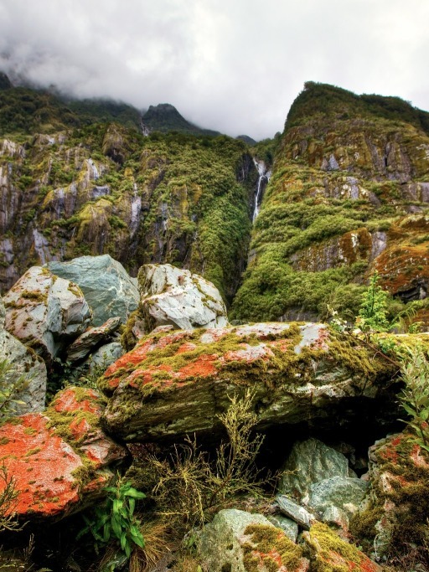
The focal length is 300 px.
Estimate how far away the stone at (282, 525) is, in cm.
313.3
